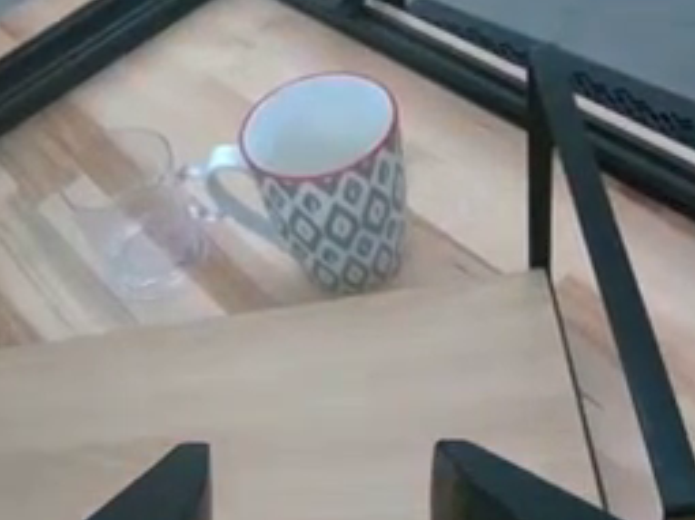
(1) How much is the width of the white mug, in cm? No need to be exact.
Solution: 11 cm
(2) distance from camera to the handle seen at column 238, row 208, in cm? No need to be exact.
Solution: 52 cm
